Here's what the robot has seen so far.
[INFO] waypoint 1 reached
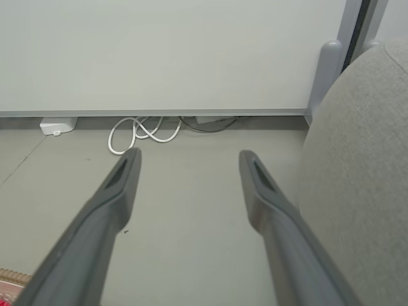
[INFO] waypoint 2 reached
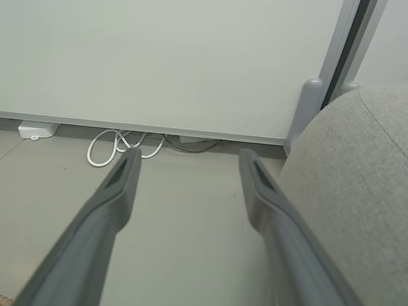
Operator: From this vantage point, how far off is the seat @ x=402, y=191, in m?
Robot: ~0.162 meters.
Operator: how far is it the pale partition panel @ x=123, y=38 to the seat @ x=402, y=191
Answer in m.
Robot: ~0.532 meters.
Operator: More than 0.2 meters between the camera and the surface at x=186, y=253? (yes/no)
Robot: Yes.
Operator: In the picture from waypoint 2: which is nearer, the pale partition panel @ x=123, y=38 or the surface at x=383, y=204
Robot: The surface at x=383, y=204.
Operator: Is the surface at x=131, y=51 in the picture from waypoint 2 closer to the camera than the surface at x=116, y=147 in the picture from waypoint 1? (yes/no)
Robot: Yes.
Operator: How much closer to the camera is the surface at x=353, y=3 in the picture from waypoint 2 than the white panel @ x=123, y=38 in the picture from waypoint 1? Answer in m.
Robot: 0.080 meters.
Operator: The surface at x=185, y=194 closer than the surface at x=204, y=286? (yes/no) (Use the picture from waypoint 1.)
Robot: No.
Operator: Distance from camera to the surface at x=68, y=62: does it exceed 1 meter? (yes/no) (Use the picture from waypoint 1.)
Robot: No.
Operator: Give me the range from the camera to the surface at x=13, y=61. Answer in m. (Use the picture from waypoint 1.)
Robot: ~0.575 meters.
